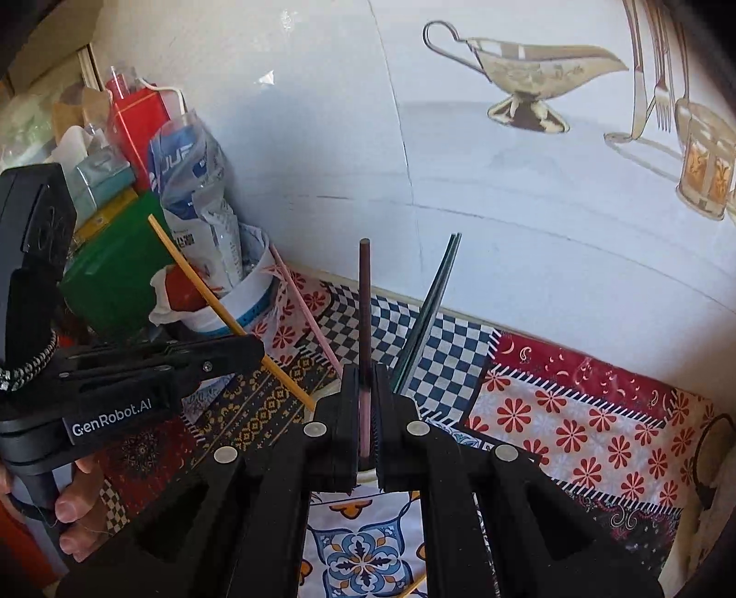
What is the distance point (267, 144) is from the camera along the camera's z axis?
0.932ft

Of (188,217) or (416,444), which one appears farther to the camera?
(188,217)

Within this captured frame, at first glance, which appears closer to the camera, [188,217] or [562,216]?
[562,216]

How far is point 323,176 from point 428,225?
12.3 centimetres

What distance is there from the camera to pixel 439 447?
0.07 metres

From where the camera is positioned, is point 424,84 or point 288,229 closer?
point 424,84

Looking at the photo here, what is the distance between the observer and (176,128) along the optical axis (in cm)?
24.6

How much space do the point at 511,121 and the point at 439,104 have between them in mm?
52

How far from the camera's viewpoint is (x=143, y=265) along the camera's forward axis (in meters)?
0.39

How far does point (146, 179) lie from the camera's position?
0.36m

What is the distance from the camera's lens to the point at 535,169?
0.504ft

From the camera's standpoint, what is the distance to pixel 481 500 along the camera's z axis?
60 millimetres

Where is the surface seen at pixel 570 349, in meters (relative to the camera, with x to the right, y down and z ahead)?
(0.223, 0.048, 0.238)

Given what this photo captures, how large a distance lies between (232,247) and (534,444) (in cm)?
41.4

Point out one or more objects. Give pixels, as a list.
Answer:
- dark maroon chopstick [365,295]

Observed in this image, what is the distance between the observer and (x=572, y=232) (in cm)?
16.6

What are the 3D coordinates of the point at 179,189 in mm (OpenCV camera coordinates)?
(-197, -125, 245)

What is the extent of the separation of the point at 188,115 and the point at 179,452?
1.541 feet
